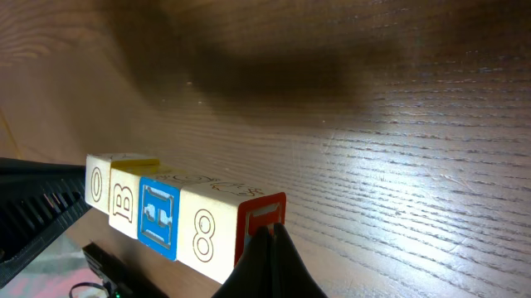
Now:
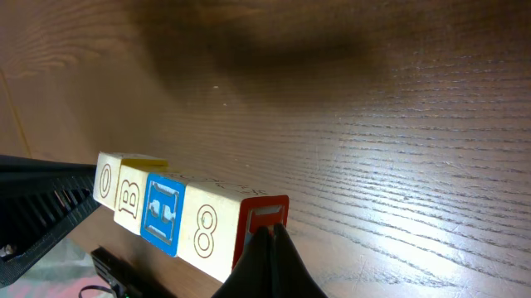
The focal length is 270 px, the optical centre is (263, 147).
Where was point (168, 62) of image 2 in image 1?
[139, 54]
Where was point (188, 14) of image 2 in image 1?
[155, 0]
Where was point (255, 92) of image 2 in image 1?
[230, 89]
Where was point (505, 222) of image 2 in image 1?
[512, 246]
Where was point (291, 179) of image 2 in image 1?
[273, 185]
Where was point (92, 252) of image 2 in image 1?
[84, 248]
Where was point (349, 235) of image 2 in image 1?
[336, 248]
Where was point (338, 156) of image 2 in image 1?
[322, 164]
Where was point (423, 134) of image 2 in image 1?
[418, 143]
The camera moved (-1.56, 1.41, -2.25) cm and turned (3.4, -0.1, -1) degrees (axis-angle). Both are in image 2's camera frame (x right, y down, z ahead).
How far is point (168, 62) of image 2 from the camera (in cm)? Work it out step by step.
Match in image 1: (139, 54)
Lens distortion: small
Corrected for the turn = (139, 54) rotated by (-3.4, 0.1, 1) degrees = (143, 70)
Shift in x = 143 - 168 = -25 px
Pixels from centre = 143 - 263 = -120 px
Depth = (focal length * move right - pixels from centre * move ahead) / shift = (270 * (-1.56) - (-120) * (-2.25)) / (-25) = (-421.2 - 270) / (-25) = -691.2 / (-25) = 27.6 cm
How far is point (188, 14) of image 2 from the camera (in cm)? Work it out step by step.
Match in image 1: (155, 0)
Lens distortion: small
Corrected for the turn = (155, 0) rotated by (-3.4, 0.1, 1) degrees = (161, 18)
Shift in x = 161 - 188 = -27 px
Pixels from centre = 161 - 263 = -102 px
Depth = (focal length * move right - pixels from centre * move ahead) / shift = (270 * (-1.56) - (-102) * (-2.25)) / (-27) = (-421.2 - 229.5) / (-27) = -650.7 / (-27) = 24.1 cm
